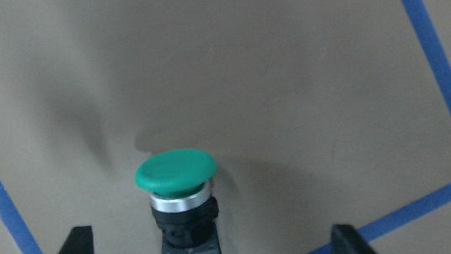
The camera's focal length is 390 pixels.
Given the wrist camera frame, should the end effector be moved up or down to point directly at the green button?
Up.
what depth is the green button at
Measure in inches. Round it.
7in.
